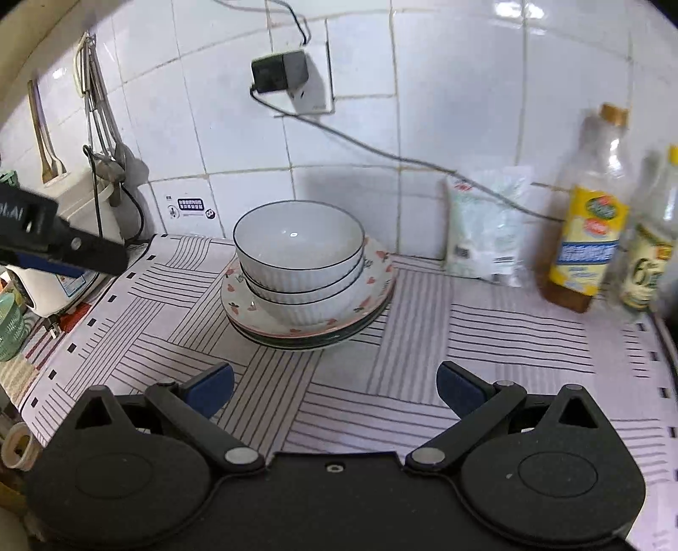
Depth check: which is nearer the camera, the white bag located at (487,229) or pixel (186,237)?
white bag located at (487,229)
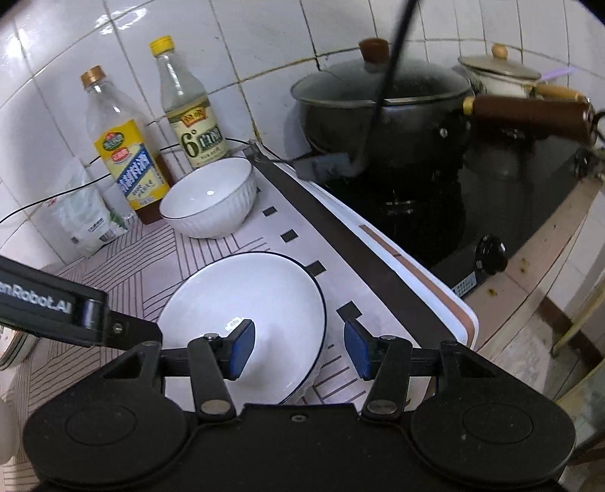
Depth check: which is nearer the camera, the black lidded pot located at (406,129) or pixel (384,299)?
pixel (384,299)
